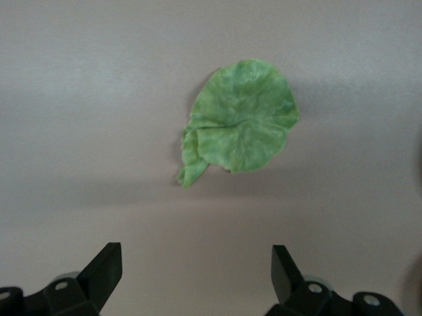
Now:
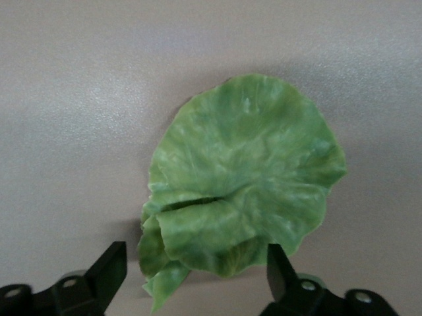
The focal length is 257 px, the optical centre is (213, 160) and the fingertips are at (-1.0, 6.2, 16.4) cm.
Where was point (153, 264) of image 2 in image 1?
[188, 159]
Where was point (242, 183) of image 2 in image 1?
[242, 119]
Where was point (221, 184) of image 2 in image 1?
[230, 119]
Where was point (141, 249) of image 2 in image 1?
[182, 149]
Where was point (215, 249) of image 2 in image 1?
[224, 152]
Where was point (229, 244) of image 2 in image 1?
[232, 151]
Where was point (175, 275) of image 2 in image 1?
[199, 167]
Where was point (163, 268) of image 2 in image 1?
[193, 162]
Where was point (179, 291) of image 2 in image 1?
[198, 182]
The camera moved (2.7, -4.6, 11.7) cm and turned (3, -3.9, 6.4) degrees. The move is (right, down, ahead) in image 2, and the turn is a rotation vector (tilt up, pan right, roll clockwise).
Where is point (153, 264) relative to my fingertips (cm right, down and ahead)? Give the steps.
Match in image 1: (188, 159)
Lens distortion: small
Corrected for the turn = (188, 159) rotated by (-3, 3.9, -6.4) degrees = (206, 174)
Parallax in y = 174 − 264 = -90 px
Pixels from centre = 174 − 160 = 14 px
Depth = (focal length × move down − pixels from centre × move ahead) ÷ parallax = (257 × (-4.6) − 14 × 11.7) ÷ (-90) = (-1182.2 − 163.8) ÷ (-90) = -1346 ÷ (-90) = 15.0 cm
Right of the camera = (x − centre x) × depth ÷ focal length = (153 − 213) × 15.0 ÷ 257 = -3.5 cm
Down from the camera = (y − centre y) × depth ÷ focal length = (264 − 160) × 15.0 ÷ 257 = 6.1 cm
Offset = (right, down, depth) − fingertips = (-3.5, 6.1, 15.0) − (-1.0, 6.2, 16.4) = (-2.5, -0.1, -1.4) cm
Between the fingers? maybe
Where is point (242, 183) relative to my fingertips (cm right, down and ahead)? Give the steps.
Match in image 1: (242, 119)
Lens distortion: small
Corrected for the turn = (242, 119) rotated by (-3, 3.9, -6.4) degrees = (256, 128)
Parallax in y = 128 − 183 = -55 px
Pixels from centre = 128 − 160 = -32 px
Depth = (focal length × move down − pixels from centre × move ahead) ÷ parallax = (257 × (-4.6) − (-32) × 11.7) ÷ (-55) = (-1182.2 − (-374.4)) ÷ (-55) = -807.8 ÷ (-55) = 14.7 cm
Right of the camera = (x − centre x) × depth ÷ focal length = (242 − 213) × 14.7 ÷ 257 = 1.7 cm
Down from the camera = (y − centre y) × depth ÷ focal length = (183 − 160) × 14.7 ÷ 257 = 1.3 cm
Offset = (right, down, depth) − fingertips = (1.7, 1.3, 14.7) − (-1.0, 6.2, 16.4) = (2.7, -4.9, -1.7) cm
Between the fingers? no
